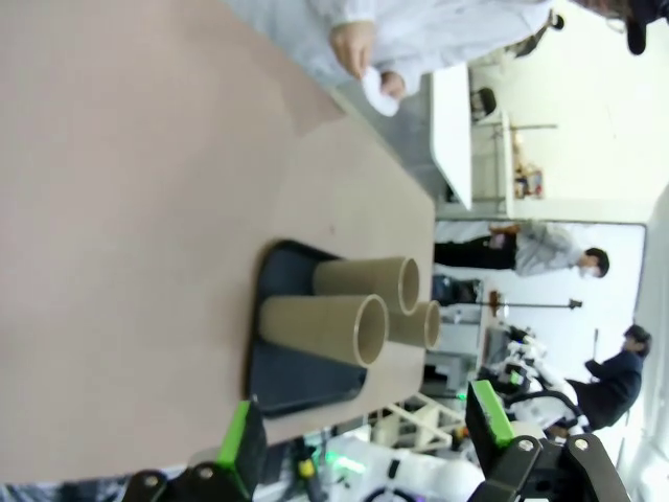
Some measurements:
Do you know how wide the cup at <340, 328> is?
[a] 0.074m [b] 0.021m [c] 0.039m
-> a
How long is the cup at <340, 328>, measured along its longest visible side?
[a] 0.050m [b] 0.092m [c] 0.171m
-> c
What distance separates the black tray at <289, 381> from the cup at <340, 328>?
[a] 0.189m [b] 0.106m
-> a
